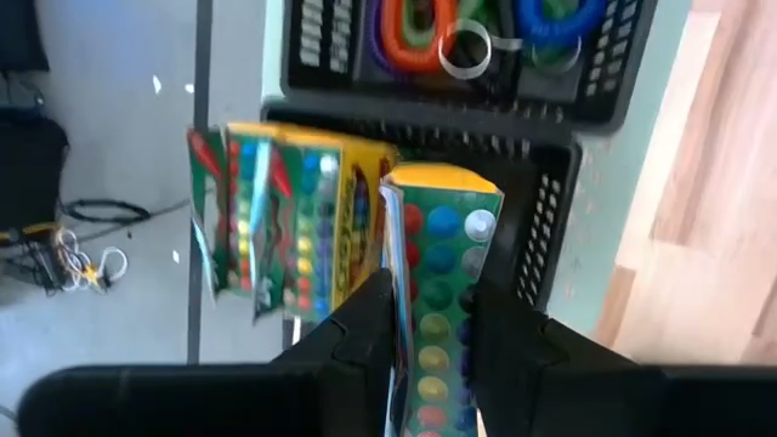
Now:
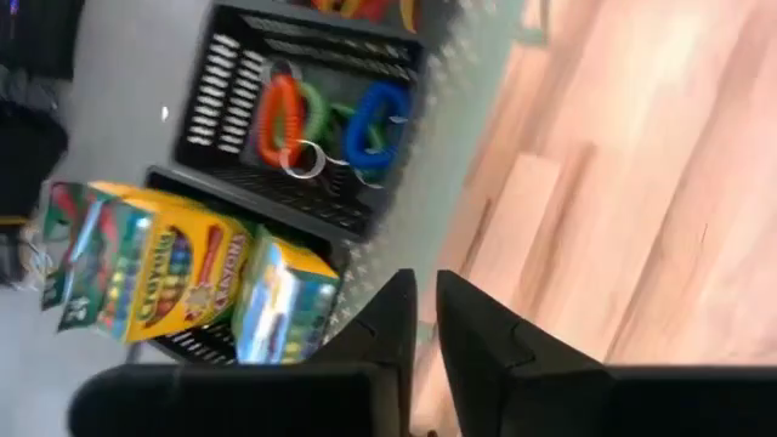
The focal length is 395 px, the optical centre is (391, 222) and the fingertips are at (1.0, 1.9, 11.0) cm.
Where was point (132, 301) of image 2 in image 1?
[332, 270]
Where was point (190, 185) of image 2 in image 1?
[323, 115]
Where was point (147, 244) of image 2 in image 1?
[338, 192]
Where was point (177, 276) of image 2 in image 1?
[360, 231]
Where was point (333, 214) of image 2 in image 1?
[529, 110]
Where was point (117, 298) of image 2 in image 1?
[309, 270]
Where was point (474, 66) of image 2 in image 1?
out of view
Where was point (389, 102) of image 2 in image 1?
out of view
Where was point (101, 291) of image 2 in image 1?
[283, 266]
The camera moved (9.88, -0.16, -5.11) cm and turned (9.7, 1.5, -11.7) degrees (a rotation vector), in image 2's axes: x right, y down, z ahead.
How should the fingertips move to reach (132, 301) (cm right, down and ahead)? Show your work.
In image 1: (332, 270)
Lens distortion: small
Corrected for the turn = (332, 270) rotated by (-9.7, -1.5, 11.7) degrees = (303, 325)
Parallax in x = 303 - 132 = 171 px
Pixels from centre = 303 - 391 = -88 px
Depth = (focal length * move right - pixels from centre * move ahead) / parallax = (395 * 9.88 - (-88) * (-5.11)) / 171 = (3902.6 - 449.68) / 171 = 3452.92 / 171 = 20.2 cm
Right of the camera: about -13.4 cm
Down from the camera: about 4.1 cm
Offset = (right, down, depth) - fingertips = (-13.4, 4.1, 20.2) - (1.0, 1.9, 11.0) = (-14.4, 2.2, 9.2) cm
Between the fingers? no
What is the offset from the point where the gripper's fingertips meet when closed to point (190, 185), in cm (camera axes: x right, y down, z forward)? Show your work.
In image 1: (323, 115)
Lens distortion: small
Corrected for the turn = (323, 115) rotated by (-9.7, -1.5, 11.7) degrees = (331, 171)
Parallax in x = 331 - 190 = 141 px
Pixels from centre = 331 - 391 = -60 px
Depth = (focal length * move right - pixels from centre * move ahead) / parallax = (395 * 9.88 - (-60) * (-5.11)) / 141 = (3902.6 - 306.6) / 141 = 3596 / 141 = 25.5 cm
Right of the camera: about -13.2 cm
Down from the camera: about -2.4 cm
Offset = (right, down, depth) - fingertips = (-13.2, -2.4, 25.5) - (1.0, 1.9, 11.0) = (-14.2, -4.3, 14.5) cm
Between the fingers? no
